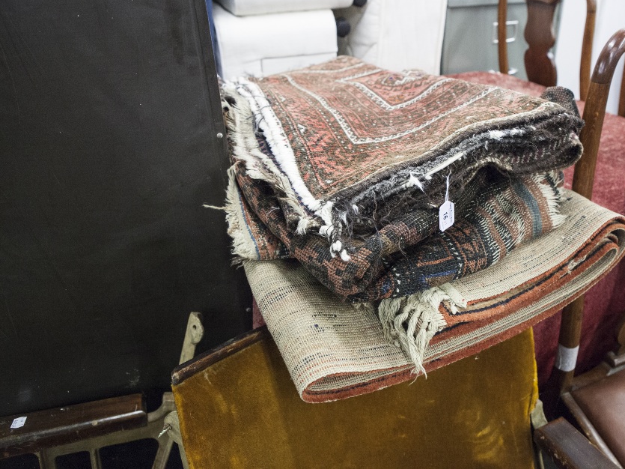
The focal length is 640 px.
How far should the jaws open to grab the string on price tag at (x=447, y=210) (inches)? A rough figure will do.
1 in
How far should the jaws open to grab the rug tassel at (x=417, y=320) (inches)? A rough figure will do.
3 in
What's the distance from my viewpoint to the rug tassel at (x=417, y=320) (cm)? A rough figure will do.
91 cm
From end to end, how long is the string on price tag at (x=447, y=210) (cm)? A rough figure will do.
8 cm
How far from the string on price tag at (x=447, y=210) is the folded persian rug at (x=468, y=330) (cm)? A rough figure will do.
19 cm
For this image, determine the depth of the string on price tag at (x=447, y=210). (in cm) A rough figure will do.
94 cm
